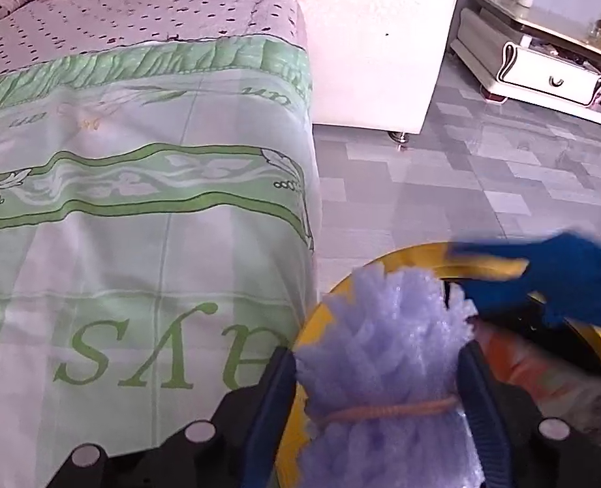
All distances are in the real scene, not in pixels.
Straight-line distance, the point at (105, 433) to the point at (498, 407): 0.220 m.
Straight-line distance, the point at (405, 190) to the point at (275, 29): 0.631 m.
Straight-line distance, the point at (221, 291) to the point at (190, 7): 0.875 m.
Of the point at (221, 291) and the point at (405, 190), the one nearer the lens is the point at (221, 291).
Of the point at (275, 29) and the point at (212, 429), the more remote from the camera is the point at (275, 29).
